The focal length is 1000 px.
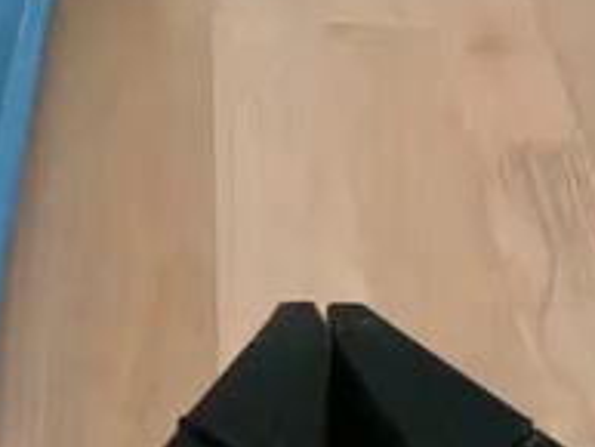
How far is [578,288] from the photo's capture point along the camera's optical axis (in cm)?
33.5

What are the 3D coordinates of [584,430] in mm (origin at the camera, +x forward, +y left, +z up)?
(297, -81, -59)

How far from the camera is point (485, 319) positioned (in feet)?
1.049

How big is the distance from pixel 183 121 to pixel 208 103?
0.046 feet

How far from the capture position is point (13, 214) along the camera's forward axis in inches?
12.58

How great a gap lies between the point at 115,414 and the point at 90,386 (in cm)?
1.1

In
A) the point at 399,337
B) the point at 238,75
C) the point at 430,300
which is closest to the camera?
the point at 399,337

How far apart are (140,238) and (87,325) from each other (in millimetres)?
38

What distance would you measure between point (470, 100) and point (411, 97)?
23 millimetres

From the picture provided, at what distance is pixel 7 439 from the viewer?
0.266 meters

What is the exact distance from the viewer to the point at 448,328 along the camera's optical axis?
1.035 ft

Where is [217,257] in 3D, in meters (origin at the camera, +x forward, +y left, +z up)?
(0.320, 0.026, -0.011)

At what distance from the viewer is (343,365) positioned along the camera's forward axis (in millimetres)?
89

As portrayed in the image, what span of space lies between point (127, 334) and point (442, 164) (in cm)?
13.5

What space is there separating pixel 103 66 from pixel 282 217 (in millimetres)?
98

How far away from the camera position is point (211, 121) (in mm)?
364

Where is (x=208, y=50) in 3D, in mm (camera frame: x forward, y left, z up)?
(392, 36, 68)

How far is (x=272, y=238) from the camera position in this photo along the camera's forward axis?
330mm

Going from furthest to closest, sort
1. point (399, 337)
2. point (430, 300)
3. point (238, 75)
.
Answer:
point (238, 75) → point (430, 300) → point (399, 337)

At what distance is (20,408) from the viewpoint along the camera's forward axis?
27.3 cm

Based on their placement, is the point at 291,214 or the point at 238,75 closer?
the point at 291,214
